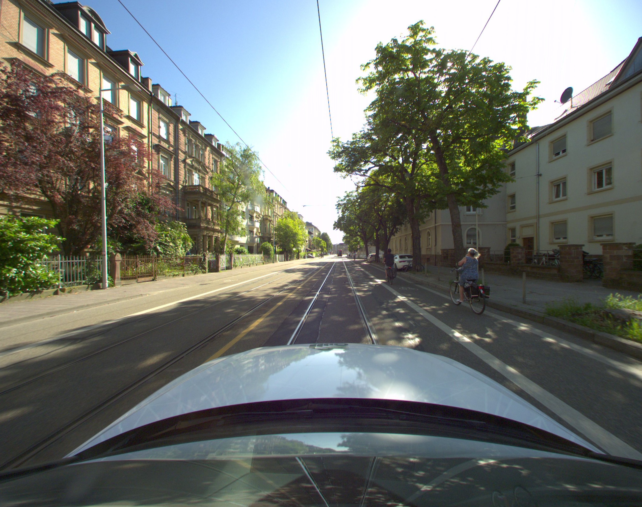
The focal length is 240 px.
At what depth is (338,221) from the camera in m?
46.9

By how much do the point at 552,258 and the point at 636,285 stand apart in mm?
4041

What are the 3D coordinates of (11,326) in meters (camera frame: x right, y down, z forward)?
(-7.51, 1.76, 5.74)

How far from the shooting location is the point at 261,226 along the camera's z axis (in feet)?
168

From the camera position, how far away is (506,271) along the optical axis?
45.4 ft

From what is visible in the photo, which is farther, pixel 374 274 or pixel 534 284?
pixel 374 274

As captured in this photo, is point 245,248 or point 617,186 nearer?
point 617,186

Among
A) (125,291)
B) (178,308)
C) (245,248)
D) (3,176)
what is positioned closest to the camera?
(178,308)

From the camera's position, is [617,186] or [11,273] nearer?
[11,273]

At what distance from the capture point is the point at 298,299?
26.3 feet

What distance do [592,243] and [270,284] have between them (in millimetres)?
19652

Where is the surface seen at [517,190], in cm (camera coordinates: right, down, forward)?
(1686, -530, 2109)

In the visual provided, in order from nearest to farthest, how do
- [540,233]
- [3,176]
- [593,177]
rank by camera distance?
[3,176] → [593,177] → [540,233]

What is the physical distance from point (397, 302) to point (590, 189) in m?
17.0

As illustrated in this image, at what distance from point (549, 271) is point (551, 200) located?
34.0ft

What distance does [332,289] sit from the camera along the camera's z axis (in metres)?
10.3

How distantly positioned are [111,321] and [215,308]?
2.29 meters

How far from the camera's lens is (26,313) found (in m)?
6.46

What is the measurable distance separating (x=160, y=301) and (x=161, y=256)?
377 inches

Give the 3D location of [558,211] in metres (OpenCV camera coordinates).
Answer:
(16.63, -2.89, 17.17)

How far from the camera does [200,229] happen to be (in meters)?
25.1

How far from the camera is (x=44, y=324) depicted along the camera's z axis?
230 inches

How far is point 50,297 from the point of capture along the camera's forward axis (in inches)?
339
